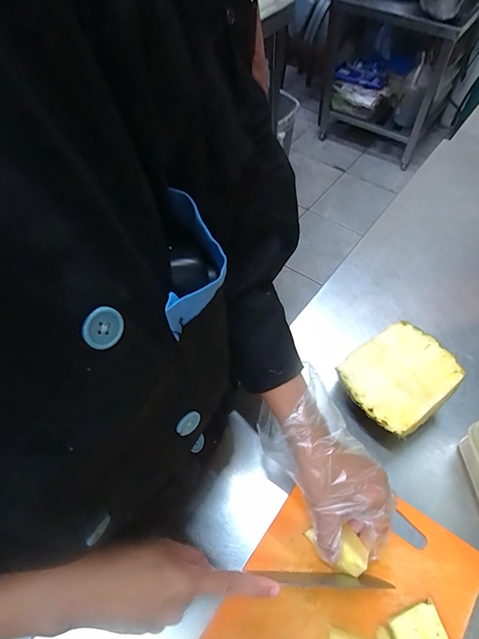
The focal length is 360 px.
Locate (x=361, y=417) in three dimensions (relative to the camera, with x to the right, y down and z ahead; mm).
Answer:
(154, 125, 426)

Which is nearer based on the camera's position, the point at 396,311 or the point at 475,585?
the point at 475,585

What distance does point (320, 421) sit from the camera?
1.032 ft

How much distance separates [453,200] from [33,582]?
77.6 centimetres

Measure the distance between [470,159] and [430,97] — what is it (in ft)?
4.684

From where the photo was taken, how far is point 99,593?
0.780ft

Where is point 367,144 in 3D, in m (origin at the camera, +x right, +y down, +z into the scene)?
(0.729, -0.965, 2.103)

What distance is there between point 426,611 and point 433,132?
2.418 meters

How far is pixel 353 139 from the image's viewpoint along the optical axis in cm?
213.9

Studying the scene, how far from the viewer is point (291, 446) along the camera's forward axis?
12.40 inches

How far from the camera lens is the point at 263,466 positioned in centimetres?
39.4

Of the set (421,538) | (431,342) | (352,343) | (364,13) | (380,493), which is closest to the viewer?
(380,493)

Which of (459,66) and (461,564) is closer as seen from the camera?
(461,564)

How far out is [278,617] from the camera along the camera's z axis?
1.009 ft

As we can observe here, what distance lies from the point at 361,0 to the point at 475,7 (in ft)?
1.663

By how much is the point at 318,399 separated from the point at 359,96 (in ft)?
6.996

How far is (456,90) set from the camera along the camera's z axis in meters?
2.015

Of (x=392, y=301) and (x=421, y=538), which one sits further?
(x=392, y=301)

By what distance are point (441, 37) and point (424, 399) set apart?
1895 millimetres

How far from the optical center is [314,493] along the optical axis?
306 millimetres

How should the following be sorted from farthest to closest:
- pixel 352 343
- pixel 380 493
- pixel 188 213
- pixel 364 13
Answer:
pixel 364 13
pixel 352 343
pixel 380 493
pixel 188 213

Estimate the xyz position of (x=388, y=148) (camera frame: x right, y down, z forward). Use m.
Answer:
(0.826, -0.917, 2.037)

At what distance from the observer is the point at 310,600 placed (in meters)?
0.315
